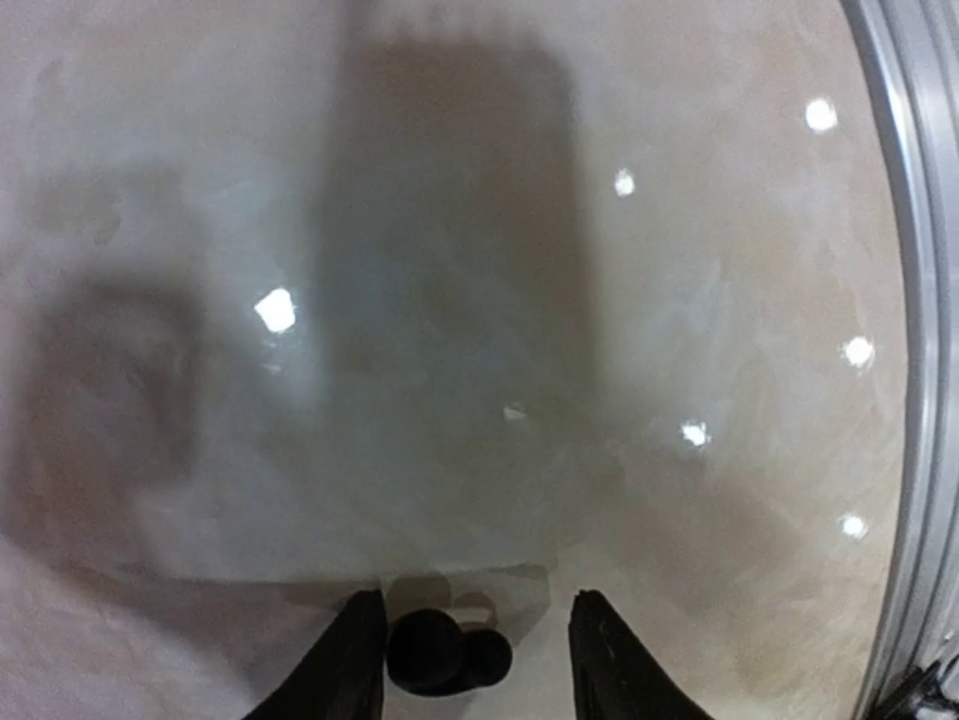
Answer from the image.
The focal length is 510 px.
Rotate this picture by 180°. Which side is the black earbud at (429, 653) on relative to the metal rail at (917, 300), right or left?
right
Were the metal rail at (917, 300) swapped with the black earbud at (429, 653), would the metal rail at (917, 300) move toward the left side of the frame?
yes
